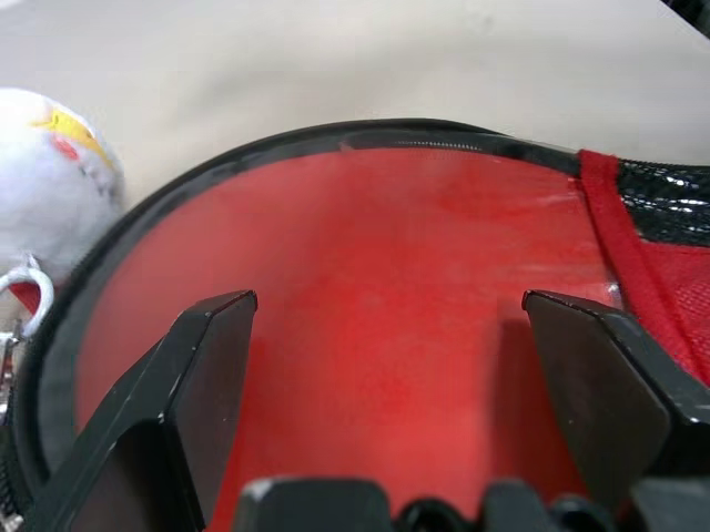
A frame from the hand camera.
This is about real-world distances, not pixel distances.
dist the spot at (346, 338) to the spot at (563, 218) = 3 inches
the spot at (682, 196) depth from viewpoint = 5 inches
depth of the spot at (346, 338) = 4 inches
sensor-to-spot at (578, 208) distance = 5 inches
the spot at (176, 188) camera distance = 6 inches
